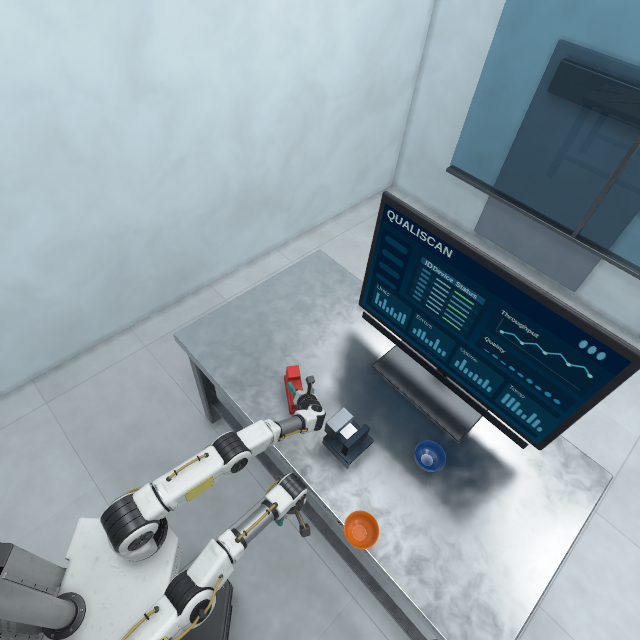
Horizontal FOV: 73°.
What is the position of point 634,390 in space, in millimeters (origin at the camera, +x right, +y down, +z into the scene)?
(2001, 449, 2724)

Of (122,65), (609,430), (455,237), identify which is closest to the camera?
(455,237)

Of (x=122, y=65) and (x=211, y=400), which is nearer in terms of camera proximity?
(x=122, y=65)

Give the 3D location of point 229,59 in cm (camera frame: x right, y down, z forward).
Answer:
(-44.7, -128.7, 211.4)

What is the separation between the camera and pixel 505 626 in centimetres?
122.6

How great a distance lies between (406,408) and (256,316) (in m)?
0.74

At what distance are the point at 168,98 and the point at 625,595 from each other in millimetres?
3159

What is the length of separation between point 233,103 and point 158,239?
0.86m

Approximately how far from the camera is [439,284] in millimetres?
1396

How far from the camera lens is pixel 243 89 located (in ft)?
7.45

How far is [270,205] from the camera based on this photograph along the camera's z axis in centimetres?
298.0

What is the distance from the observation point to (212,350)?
1745mm

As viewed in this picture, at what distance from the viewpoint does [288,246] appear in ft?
10.95

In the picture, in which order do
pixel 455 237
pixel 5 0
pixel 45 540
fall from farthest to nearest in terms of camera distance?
pixel 45 540 → pixel 5 0 → pixel 455 237

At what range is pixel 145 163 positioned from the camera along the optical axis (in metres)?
2.14

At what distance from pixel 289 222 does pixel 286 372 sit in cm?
187.5

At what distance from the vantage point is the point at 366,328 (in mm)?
1877

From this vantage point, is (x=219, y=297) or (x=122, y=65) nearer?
(x=122, y=65)

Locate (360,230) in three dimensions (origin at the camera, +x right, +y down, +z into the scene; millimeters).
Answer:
(334, -737, 3525)

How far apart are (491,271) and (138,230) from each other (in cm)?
189.9

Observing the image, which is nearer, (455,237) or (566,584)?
(455,237)

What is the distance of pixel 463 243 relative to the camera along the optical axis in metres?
1.25

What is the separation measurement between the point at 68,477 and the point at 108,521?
56.82 inches
